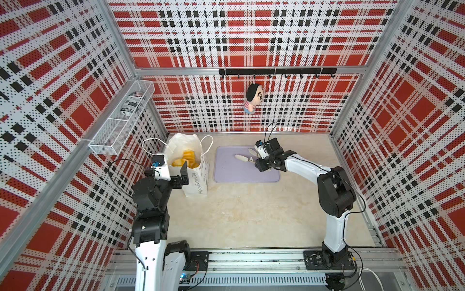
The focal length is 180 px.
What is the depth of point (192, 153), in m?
0.962
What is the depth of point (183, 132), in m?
1.280
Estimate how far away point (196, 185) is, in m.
0.850
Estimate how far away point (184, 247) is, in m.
0.667
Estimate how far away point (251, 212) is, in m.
0.886
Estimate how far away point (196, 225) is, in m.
0.853
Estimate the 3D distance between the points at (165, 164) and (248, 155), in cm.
59.4
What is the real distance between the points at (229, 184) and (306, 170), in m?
0.489
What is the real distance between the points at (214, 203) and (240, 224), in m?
0.173
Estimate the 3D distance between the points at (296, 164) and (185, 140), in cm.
55.7
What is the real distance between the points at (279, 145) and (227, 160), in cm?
40.1
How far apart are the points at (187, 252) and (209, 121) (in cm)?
80.4
